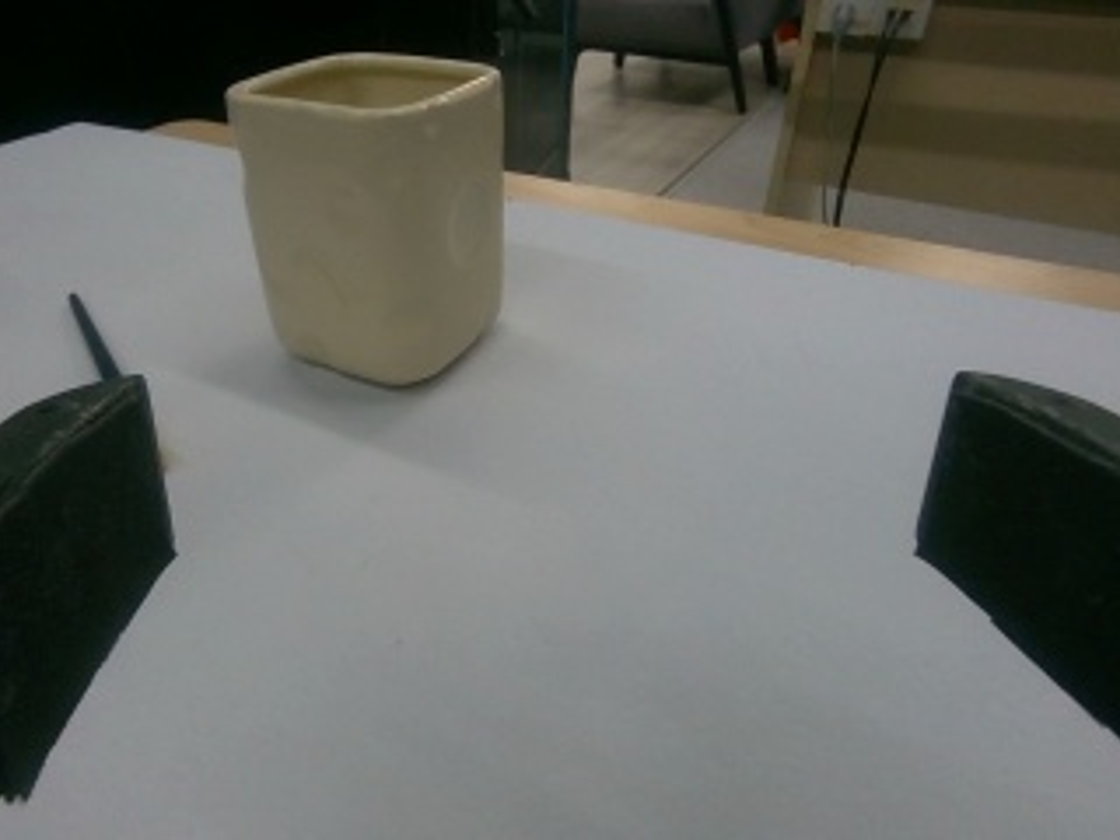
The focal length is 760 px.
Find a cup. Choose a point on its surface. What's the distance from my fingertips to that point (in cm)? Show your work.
Where the fingertips would meet: pixel (548, 463), depth ≈ 11.2 cm
Cup: pixel (372, 211), depth ≈ 25.7 cm
Ahead = object depth - fingertip depth = 25.7 - 11.2 = 14.5 cm
Right of the fingertips ≈ -4.8 cm
Down from the fingertips ≈ -7.7 cm
Straight-line distance = sqrt(ahead^2 + right^2 + down^2) = sqrt(14.5^2 + (-4.8)^2 + (-7.7)^2) = 17.1 cm
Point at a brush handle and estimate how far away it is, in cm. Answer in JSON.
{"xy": [96, 341], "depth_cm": 33.3}
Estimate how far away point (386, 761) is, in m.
0.181
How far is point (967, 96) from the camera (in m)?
1.297
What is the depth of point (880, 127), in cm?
138.4
